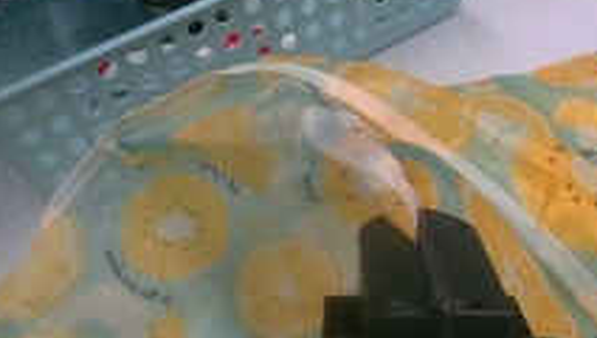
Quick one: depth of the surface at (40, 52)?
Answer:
Maybe 16.9 in.
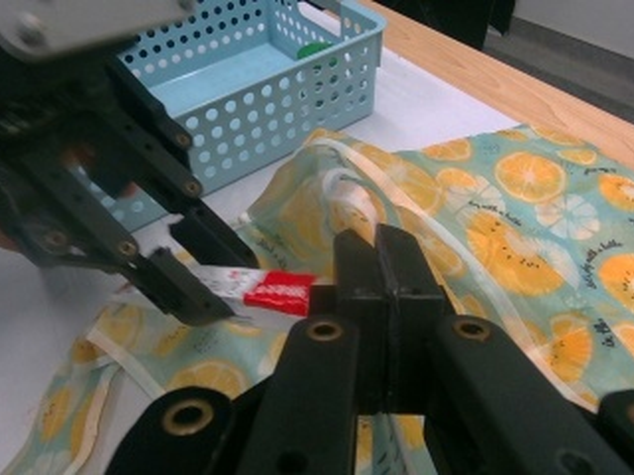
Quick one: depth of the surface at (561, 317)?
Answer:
Maybe 9.4 in.
